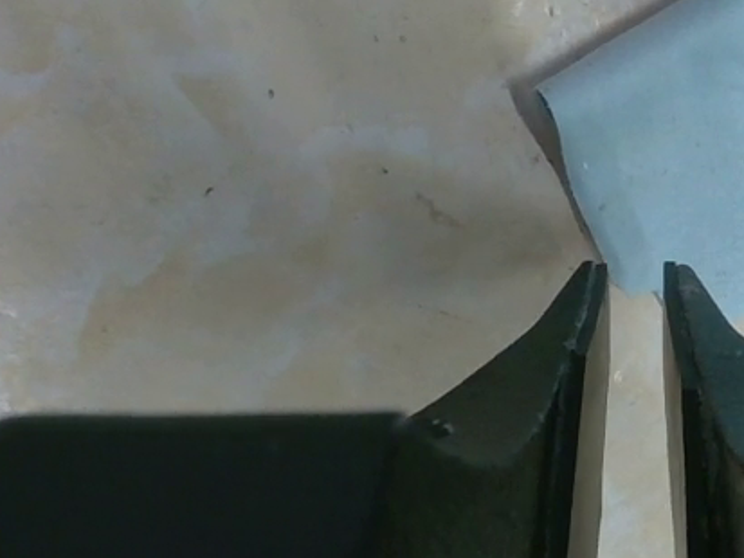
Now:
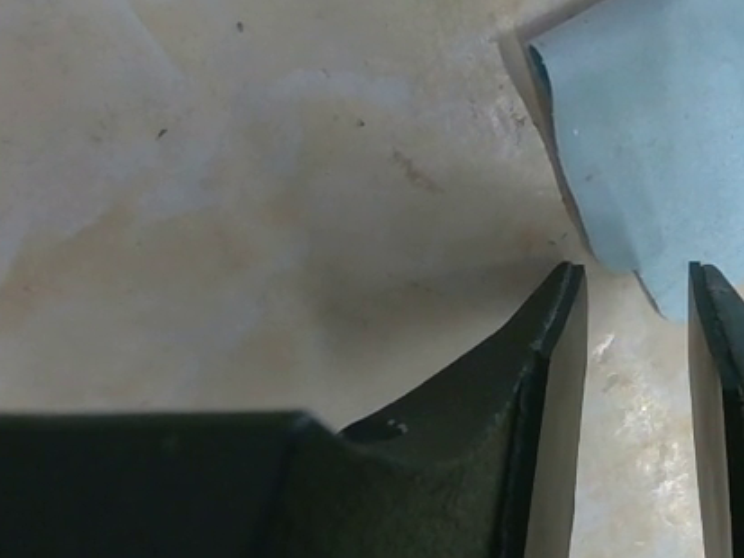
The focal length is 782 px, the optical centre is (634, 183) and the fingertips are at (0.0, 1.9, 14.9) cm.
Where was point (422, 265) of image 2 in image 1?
[449, 295]
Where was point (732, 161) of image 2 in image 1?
out of view
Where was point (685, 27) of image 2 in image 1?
[690, 61]
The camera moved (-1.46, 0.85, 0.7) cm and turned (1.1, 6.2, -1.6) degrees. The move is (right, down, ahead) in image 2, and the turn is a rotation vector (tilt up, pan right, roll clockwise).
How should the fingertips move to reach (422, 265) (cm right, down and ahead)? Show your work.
In image 1: (449, 295)
Lens distortion: small
With the camera's turn undone = (449, 295) rotated by (-1.1, -6.2, 1.6) degrees = (353, 308)
Shift in x = 353 - 422 = -69 px
Pixels from centre = 353 - 634 = -281 px
Depth = (focal length · move right - pixels from centre · move ahead) / shift = (782 · (-1.46) - (-281) · 0.7) / (-69) = (-1141.72 - (-196.7)) / (-69) = -945.02 / (-69) = 13.7 cm
Right of the camera = (x - centre x) · depth / focal length = (422 - 634) · 13.7 / 782 = -3.7 cm
Down from the camera = (y - centre y) · depth / focal length = (265 - 183) · 13.7 / 782 = 1.4 cm
Offset = (right, down, depth) - fingertips = (-3.7, 1.4, 13.7) - (0.0, 1.9, 14.9) = (-3.7, -0.5, -1.2) cm
Would closing now pinch that exact spot? maybe
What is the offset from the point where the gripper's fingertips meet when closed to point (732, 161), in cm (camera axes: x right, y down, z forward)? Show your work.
In image 1: out of view, so can't triangulate
Estimated depth ≈ 16.8 cm
Right of the camera = (x - centre x) · depth / focal length = (732 - 634) · 16.8 / 782 = 2.1 cm
Down from the camera = (y - centre y) · depth / focal length = (161 - 183) · 16.8 / 782 = -0.5 cm
Offset = (right, down, depth) - fingertips = (2.1, -0.5, 16.8) - (0.0, 1.9, 14.9) = (2.1, -2.4, 1.9) cm
Would closing now pinch that exact spot? no
